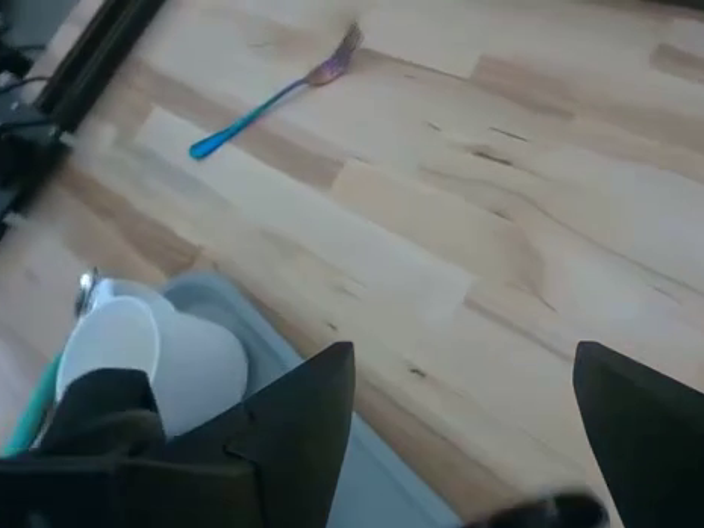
What direction, left or right, puts the gripper in line with the white cup? left
Given the gripper's current pointing direction, how far ahead of the fingertips is the white cup? A rough figure will do. 17 centimetres
